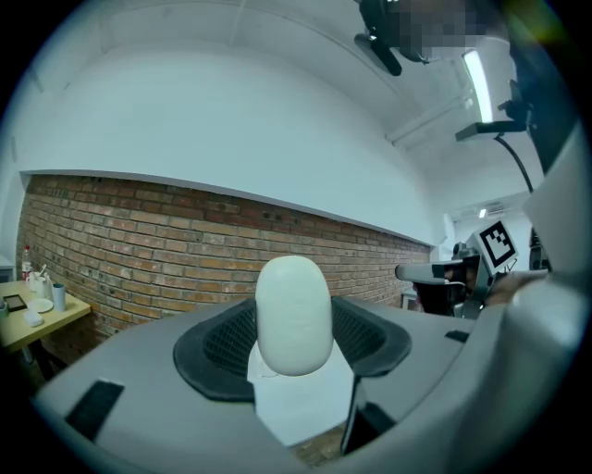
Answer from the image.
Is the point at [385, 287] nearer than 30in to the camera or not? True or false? false
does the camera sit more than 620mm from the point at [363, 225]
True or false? true
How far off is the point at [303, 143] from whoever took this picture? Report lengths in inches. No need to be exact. 31in.
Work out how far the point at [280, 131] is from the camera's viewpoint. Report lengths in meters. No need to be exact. 0.72m.
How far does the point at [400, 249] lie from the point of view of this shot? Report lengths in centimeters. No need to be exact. 154cm or so.
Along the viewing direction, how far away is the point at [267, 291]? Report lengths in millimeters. Somewhere near 94mm.
